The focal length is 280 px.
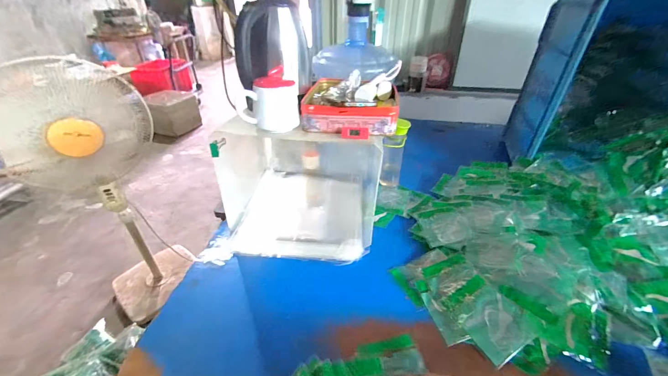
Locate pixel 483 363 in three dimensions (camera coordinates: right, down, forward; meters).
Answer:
(0.254, 0.298, 0.485)

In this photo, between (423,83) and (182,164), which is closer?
(423,83)

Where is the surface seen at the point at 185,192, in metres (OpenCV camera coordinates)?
(-1.105, 0.032, 2.126)

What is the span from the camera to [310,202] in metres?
1.00

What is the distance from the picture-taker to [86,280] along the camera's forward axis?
1.56 m

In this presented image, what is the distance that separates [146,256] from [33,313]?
0.64 m

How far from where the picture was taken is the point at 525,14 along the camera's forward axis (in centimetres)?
116.4

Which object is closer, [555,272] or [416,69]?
[555,272]

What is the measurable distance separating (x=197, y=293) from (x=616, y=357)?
76.7 centimetres

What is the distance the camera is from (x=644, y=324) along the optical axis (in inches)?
20.61

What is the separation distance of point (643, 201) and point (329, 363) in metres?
0.90

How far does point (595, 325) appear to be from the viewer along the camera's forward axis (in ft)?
1.66

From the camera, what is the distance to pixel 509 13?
3.865 feet

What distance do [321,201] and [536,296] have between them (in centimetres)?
65.0

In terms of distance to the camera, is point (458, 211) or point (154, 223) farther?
point (154, 223)

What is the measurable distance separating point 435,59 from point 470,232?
952 millimetres

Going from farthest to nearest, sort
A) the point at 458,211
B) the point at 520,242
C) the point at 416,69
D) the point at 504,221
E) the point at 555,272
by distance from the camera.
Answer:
the point at 416,69
the point at 458,211
the point at 504,221
the point at 520,242
the point at 555,272

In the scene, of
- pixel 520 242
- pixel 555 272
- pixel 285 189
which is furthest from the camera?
pixel 285 189

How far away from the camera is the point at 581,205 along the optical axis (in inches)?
29.07

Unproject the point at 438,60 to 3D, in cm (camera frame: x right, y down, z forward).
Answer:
(48.5, -59.3, 131.9)

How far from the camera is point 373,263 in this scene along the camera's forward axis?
667 millimetres

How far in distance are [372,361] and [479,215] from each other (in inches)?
18.96

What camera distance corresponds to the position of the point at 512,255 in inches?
23.67
